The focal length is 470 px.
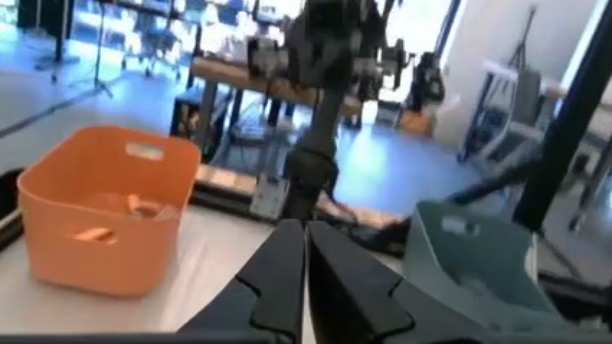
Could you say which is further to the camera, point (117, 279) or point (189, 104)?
point (189, 104)

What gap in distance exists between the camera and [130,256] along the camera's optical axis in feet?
1.659

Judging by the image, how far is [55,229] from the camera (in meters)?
0.479

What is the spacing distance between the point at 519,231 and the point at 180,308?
1.755ft

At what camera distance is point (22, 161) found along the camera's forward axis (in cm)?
236.6

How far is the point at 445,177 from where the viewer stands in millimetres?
3779

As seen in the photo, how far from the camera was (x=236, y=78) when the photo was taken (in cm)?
197.9

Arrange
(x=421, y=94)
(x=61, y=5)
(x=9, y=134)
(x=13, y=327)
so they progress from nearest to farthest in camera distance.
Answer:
(x=13, y=327), (x=421, y=94), (x=9, y=134), (x=61, y=5)

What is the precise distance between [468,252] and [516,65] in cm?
378.8

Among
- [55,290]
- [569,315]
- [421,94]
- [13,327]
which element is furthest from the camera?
[421,94]

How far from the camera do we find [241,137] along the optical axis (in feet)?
9.430

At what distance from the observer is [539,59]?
4.114m

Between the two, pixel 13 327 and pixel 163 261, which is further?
pixel 163 261

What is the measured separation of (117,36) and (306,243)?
4.389 metres

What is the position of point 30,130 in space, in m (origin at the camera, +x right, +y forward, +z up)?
(-1.728, 2.756, 0.261)

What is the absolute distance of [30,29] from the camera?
401.3 cm

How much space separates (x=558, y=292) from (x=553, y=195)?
0.571 ft

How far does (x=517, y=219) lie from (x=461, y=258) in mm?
107

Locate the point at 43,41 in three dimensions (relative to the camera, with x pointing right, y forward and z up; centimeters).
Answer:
(-245.2, 409.4, 122.6)

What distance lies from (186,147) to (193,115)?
196.9 centimetres

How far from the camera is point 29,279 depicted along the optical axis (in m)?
0.526

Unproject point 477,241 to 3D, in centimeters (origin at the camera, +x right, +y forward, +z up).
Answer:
(27.5, 78.8, -11.2)

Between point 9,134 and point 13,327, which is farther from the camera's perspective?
point 9,134
